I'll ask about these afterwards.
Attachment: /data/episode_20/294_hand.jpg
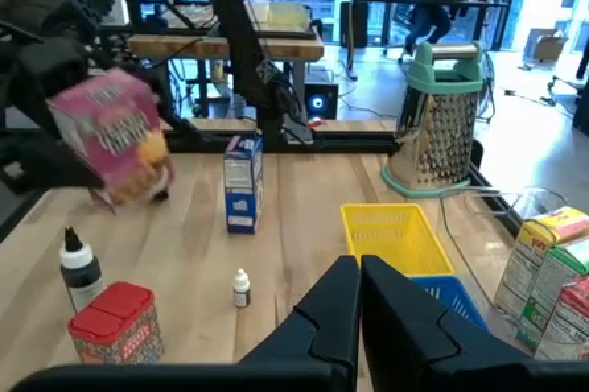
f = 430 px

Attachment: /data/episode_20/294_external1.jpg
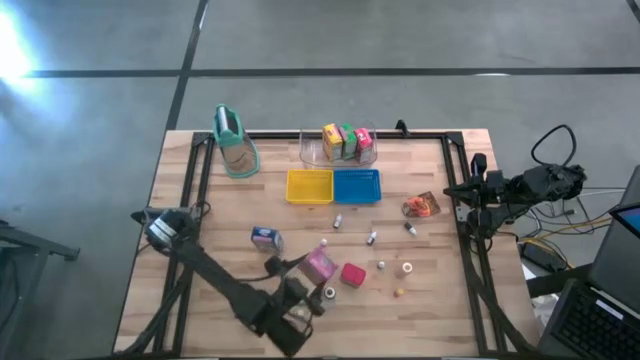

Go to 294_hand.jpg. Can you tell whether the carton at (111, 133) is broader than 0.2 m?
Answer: No
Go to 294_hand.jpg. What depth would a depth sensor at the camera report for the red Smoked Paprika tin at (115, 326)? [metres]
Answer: 0.357
